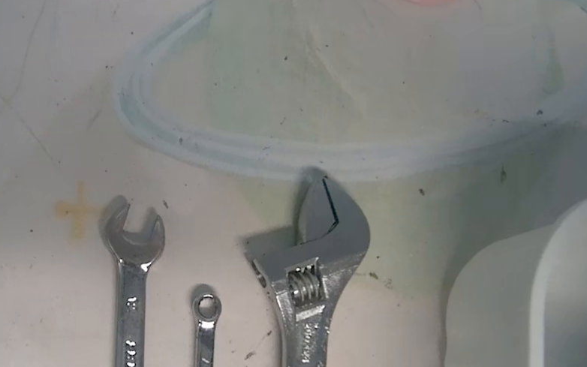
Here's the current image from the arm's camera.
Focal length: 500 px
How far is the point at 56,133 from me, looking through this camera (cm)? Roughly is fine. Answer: approx. 21 centimetres
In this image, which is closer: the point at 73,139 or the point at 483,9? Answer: the point at 73,139
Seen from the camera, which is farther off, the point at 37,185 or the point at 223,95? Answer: the point at 223,95
